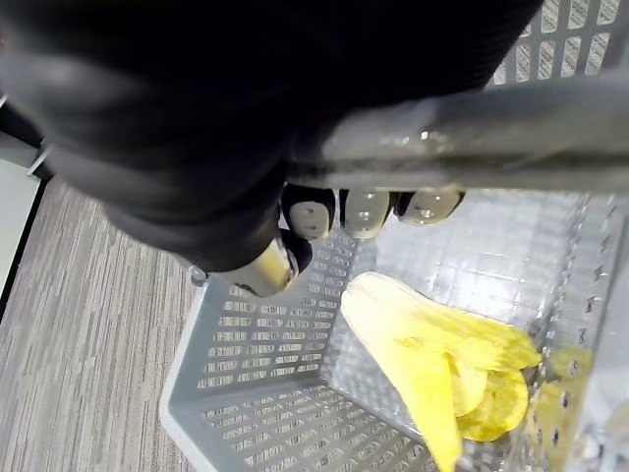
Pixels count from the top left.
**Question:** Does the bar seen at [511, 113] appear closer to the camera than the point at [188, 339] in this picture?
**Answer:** Yep.

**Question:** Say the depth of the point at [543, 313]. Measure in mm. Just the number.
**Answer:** 266

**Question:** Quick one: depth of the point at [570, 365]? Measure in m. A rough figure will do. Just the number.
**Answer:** 0.16

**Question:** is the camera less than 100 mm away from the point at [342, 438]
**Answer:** Nope.

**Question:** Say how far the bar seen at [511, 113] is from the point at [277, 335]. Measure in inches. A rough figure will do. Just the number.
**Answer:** 12

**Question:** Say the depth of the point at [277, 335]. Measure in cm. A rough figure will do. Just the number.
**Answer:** 31

